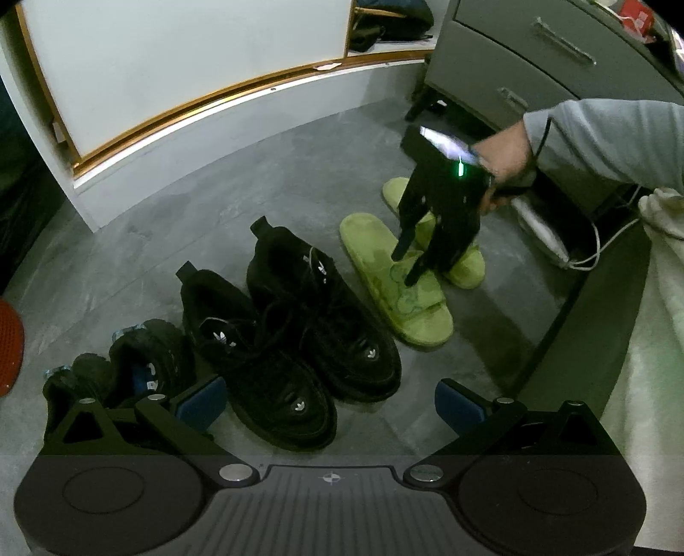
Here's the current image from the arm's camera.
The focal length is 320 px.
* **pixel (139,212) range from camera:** 481 mm
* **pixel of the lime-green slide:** (420,329)
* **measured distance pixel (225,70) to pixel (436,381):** 610 mm
